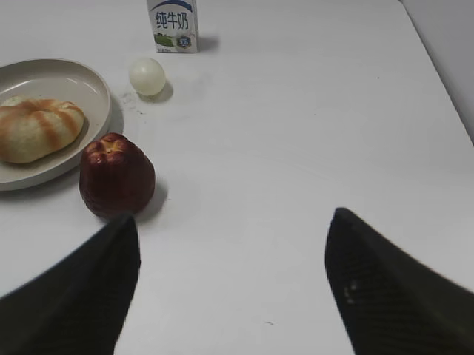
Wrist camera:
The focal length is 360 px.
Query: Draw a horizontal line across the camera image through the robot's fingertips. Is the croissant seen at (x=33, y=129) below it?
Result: no
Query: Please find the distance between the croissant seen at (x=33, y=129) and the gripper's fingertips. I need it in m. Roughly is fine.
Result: 0.39 m
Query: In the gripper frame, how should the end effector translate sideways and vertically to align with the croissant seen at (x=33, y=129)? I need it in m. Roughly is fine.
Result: 0.23 m to the left; 0.07 m down
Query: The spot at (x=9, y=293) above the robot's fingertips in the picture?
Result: no
